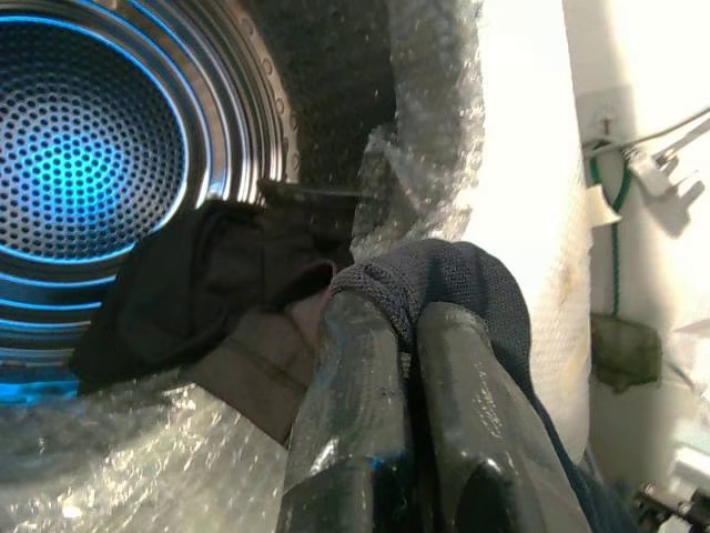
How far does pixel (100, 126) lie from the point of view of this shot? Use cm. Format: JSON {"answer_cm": 65.6}
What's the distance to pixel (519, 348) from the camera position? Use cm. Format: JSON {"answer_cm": 11.7}
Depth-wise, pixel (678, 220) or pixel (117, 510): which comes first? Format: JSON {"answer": "pixel (117, 510)"}
